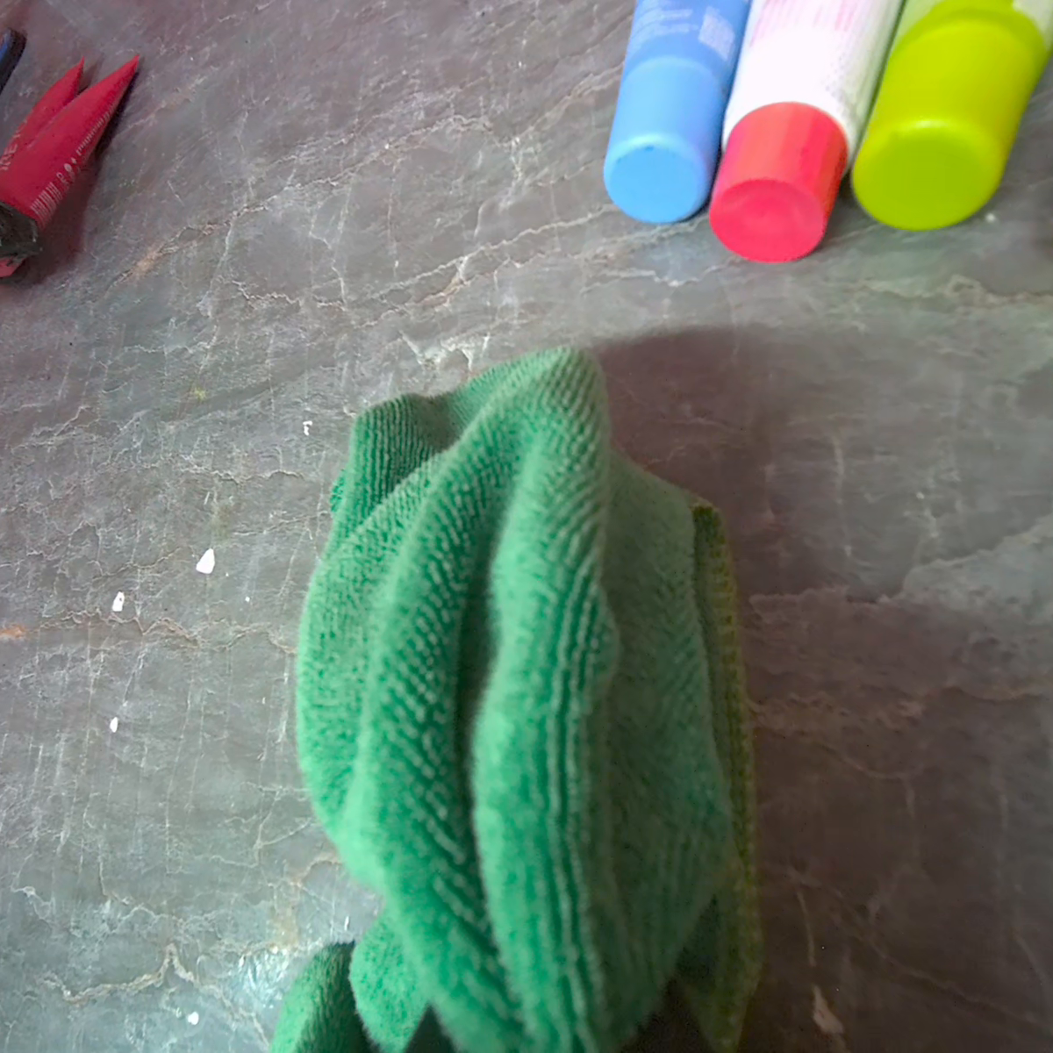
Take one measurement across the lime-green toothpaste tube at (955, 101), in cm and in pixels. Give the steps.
Real span ≈ 2.9 cm
Opposite edges: (884, 73), (1018, 127)
Span in the image = √((1018 - 884)² + (127 - 73)²) = 144 px
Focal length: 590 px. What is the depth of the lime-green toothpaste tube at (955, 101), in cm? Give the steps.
Distance = focal length · real span / span in the image = 590 · 2.9 / 144 = 11.9 cm
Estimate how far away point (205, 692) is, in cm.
19.9
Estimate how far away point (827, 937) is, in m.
0.11
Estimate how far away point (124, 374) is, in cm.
27.2
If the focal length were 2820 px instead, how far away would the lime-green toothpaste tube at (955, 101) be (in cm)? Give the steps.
Distance = focal length · real span / span in the image = 2820 · 2.9 / 144 = 56.8 cm
